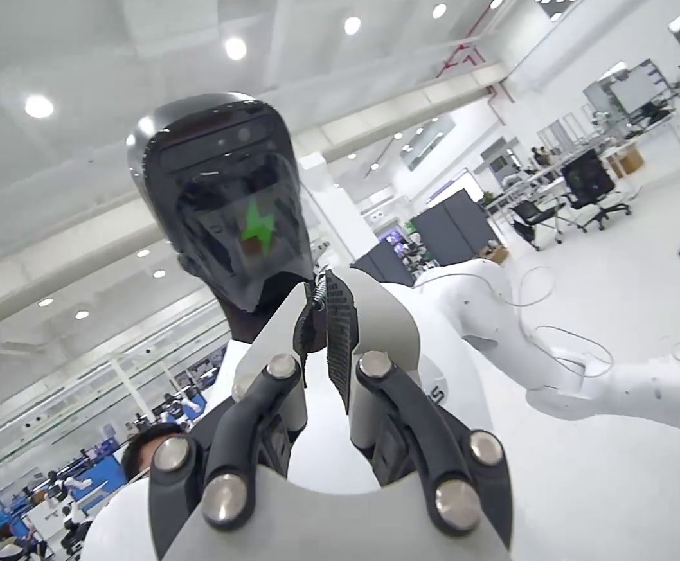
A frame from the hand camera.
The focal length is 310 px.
What depth does the camera see pixel (x=119, y=178) at, in m? 4.3 m.
So how far away from us is pixel (x=622, y=87) in this picture, in m? 4.2 m.
Tell me the distance from the viewpoint to pixel (x=255, y=40). Use m. 3.9 m.
Quick check: how far is pixel (x=130, y=195) from pixel (x=622, y=87), in m? 7.4 m.
Depth to pixel (x=398, y=333), please. Use m. 0.1 m.
Please identify which of pixel (x=132, y=347) and pixel (x=130, y=195) is nearest the camera. Pixel (x=130, y=195).
